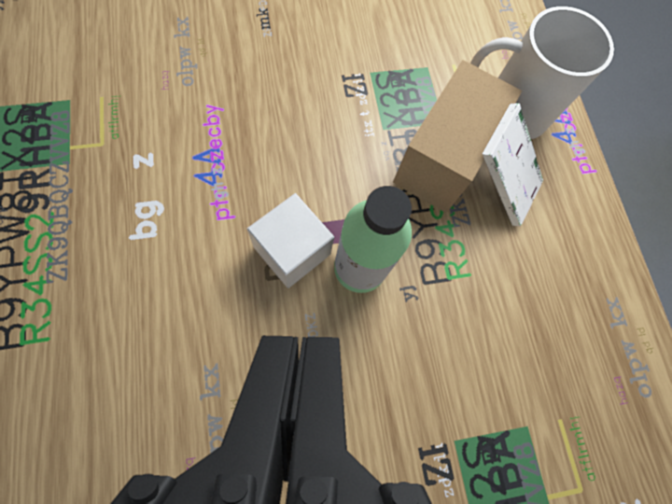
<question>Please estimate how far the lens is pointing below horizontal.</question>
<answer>72°.</answer>
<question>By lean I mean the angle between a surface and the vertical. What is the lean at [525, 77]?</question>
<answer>0°.</answer>
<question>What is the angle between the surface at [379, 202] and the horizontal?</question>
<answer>0°.</answer>
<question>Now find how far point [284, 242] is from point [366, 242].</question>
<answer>0.091 meters.</answer>
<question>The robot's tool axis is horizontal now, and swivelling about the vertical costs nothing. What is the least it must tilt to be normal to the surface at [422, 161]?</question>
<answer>0°.</answer>
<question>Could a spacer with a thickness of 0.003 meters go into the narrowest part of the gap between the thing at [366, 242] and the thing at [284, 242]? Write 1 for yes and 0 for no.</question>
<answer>1</answer>
